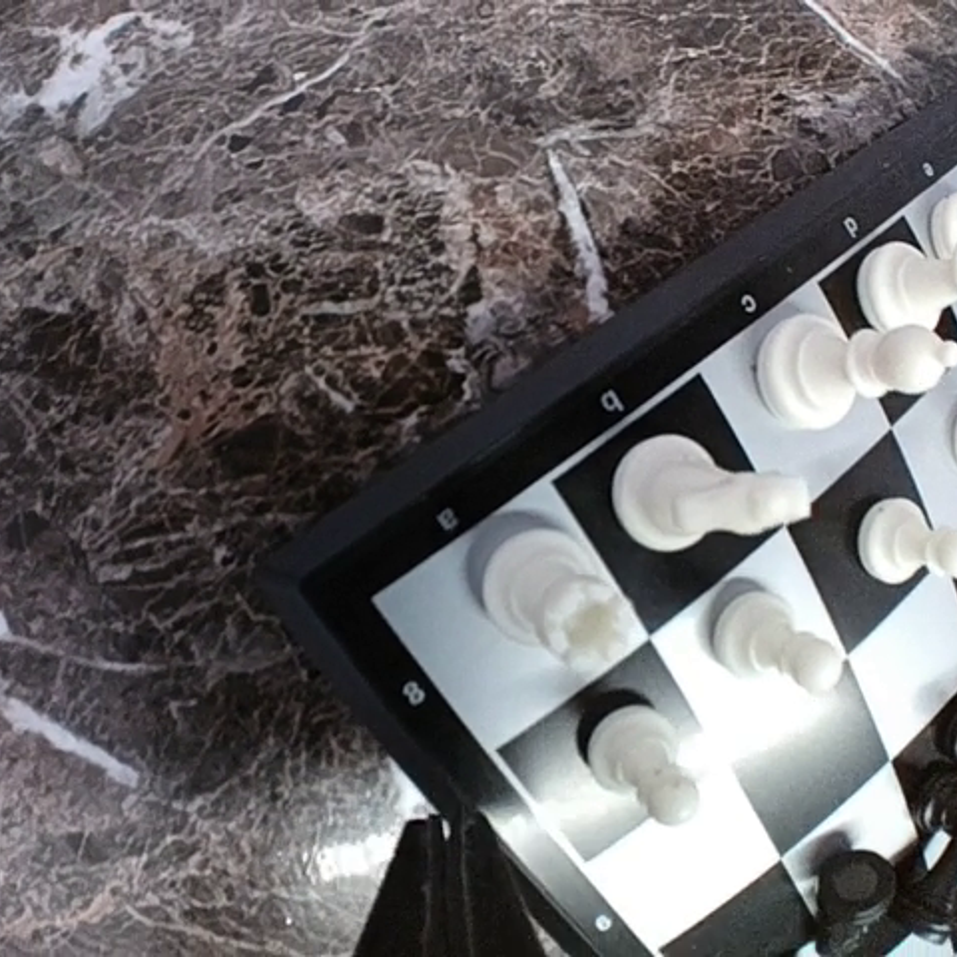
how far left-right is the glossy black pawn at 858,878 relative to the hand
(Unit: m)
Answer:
right 0.086 meters
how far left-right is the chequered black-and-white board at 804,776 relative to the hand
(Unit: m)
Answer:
right 0.071 meters
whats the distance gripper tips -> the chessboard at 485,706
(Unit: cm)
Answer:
approximately 2.3 centimeters
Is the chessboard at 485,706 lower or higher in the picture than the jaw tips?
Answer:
higher
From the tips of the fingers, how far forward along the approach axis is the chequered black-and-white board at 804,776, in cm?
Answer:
approximately 1.7 centimeters
